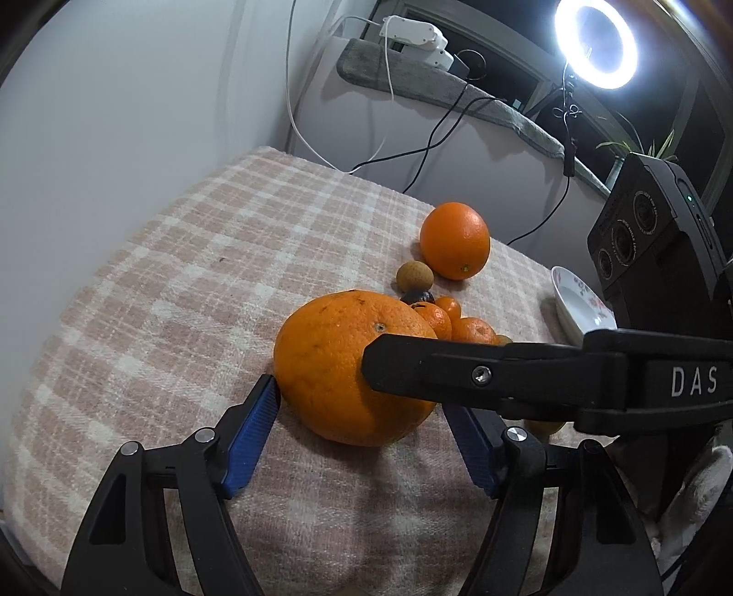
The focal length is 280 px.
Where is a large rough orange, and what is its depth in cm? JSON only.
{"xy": [339, 366], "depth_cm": 9.6}
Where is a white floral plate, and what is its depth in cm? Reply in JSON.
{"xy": [574, 304], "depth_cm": 31.4}
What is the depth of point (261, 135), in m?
0.328
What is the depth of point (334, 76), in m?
0.355
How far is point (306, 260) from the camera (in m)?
0.200
